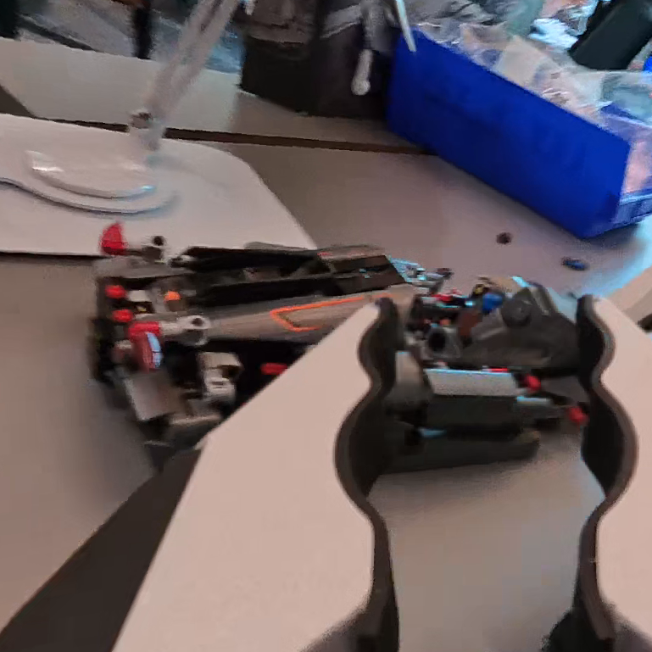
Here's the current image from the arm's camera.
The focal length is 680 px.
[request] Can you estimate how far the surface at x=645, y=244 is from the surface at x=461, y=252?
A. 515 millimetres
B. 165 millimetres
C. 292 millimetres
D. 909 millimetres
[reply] C
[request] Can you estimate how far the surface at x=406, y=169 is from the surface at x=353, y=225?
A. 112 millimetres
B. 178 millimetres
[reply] B
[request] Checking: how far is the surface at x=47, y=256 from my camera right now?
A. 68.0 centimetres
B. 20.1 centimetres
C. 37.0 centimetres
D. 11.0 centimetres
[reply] C
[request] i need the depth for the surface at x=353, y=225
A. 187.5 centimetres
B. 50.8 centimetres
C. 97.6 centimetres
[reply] B
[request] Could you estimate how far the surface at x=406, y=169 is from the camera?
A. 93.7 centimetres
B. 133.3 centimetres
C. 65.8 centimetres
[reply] C
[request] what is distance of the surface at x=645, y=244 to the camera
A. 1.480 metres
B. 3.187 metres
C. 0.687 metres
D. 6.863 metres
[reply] C
